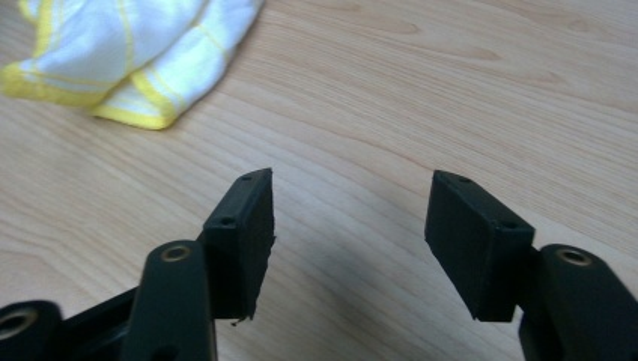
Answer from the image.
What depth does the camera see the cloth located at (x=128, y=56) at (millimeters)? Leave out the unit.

156

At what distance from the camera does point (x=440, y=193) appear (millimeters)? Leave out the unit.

91

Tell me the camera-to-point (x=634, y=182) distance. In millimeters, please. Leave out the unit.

150

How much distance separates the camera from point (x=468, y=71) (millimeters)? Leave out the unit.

186

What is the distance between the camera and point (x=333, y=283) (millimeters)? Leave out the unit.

125

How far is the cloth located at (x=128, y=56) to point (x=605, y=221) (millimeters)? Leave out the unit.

230

